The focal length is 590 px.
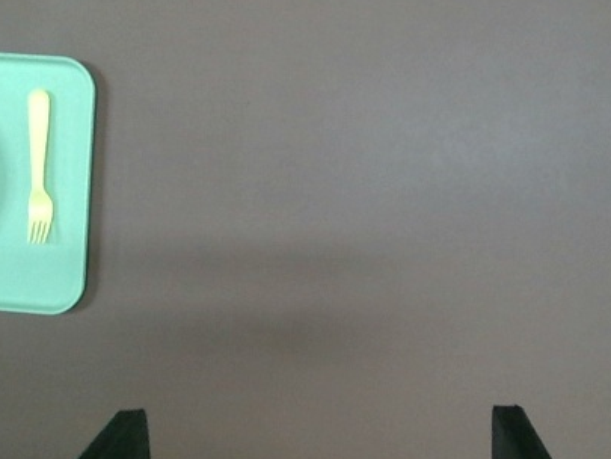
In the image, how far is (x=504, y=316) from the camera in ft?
1.927

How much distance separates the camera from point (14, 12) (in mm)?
626

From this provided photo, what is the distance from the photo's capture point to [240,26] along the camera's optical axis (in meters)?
0.598

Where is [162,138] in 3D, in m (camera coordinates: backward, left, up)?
(-0.617, 0.147, 0.095)

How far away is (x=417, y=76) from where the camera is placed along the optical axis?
58.0 cm

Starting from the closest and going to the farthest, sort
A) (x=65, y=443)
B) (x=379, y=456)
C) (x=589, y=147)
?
1. (x=589, y=147)
2. (x=379, y=456)
3. (x=65, y=443)

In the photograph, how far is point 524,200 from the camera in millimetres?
576

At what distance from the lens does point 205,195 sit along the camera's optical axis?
616 mm

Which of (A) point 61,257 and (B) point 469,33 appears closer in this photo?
(B) point 469,33

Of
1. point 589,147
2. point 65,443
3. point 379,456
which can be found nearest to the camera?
point 589,147

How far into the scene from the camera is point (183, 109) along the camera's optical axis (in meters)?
0.612

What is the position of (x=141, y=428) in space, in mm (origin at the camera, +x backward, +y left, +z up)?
(-153, 41, -50)

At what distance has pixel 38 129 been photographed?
627 mm

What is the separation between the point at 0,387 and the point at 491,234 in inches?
21.41

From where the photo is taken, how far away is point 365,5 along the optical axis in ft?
1.904

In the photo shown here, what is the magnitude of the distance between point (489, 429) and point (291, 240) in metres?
0.283

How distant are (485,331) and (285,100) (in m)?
0.313

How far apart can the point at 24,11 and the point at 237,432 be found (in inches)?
19.44

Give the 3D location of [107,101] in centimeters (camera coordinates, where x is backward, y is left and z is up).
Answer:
(-62.1, 20.4, 13.3)

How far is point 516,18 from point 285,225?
315 millimetres

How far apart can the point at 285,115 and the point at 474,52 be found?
0.664 feet
